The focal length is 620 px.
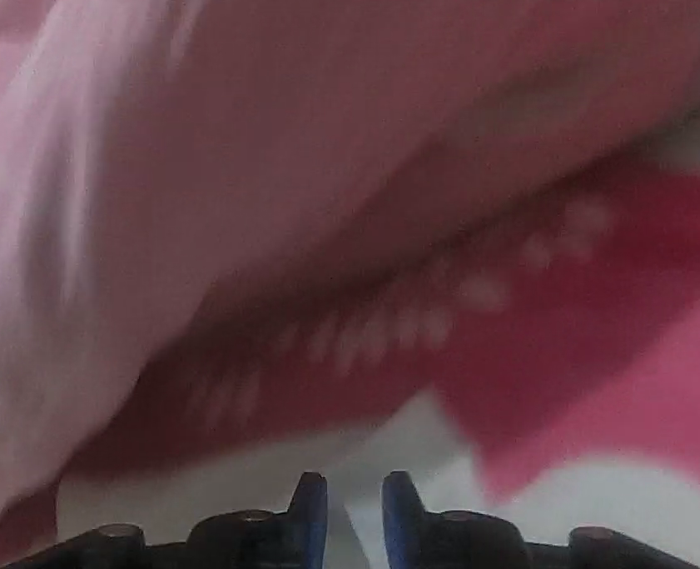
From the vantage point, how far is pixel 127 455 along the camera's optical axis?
0.702 feet

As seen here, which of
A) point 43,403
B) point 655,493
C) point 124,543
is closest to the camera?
point 124,543

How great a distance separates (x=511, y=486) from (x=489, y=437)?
0.065ft

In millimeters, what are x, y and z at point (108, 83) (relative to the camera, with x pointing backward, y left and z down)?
(-91, 38, -33)

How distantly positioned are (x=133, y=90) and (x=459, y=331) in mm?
162

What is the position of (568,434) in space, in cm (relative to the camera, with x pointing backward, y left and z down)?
(-18.3, -6.9, 4.6)

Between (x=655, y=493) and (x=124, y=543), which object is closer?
(x=124, y=543)

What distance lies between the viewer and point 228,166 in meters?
0.11

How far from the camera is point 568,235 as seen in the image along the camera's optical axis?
0.24 meters

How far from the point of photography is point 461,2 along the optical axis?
0.11 m

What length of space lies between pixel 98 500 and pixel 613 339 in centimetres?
19.4

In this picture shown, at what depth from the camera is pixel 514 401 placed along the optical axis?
0.652 ft

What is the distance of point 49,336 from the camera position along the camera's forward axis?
111mm

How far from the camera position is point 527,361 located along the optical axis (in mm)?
208

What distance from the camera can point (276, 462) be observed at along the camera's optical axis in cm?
20.4

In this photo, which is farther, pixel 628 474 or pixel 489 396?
pixel 489 396

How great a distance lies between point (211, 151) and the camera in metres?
0.10

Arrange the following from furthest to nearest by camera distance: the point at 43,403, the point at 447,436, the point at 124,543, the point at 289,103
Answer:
the point at 447,436
the point at 43,403
the point at 289,103
the point at 124,543

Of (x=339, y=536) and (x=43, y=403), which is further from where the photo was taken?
(x=339, y=536)

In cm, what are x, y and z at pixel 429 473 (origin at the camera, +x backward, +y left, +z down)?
(-17.4, -2.3, 5.5)

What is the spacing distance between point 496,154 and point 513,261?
2.18 inches

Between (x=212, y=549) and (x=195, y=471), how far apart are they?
0.447 feet

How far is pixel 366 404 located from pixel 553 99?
0.12 metres
